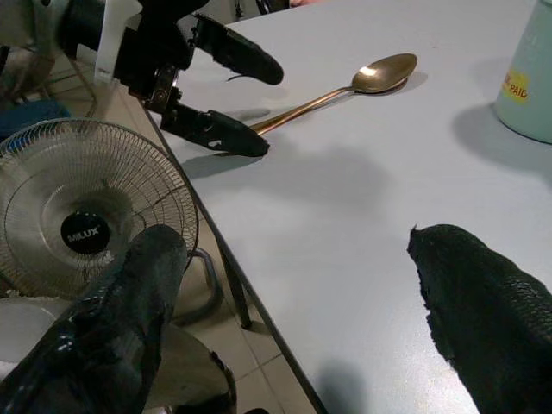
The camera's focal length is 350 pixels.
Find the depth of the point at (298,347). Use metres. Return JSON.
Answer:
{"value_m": 0.160}
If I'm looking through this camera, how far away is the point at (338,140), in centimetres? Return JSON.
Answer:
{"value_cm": 26.7}
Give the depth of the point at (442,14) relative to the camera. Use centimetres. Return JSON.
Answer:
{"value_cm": 43.8}
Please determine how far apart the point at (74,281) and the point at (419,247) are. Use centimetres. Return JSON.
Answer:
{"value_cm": 51.5}
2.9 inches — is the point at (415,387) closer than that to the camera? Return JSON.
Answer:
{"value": false}
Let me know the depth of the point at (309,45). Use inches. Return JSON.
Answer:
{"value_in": 15.8}
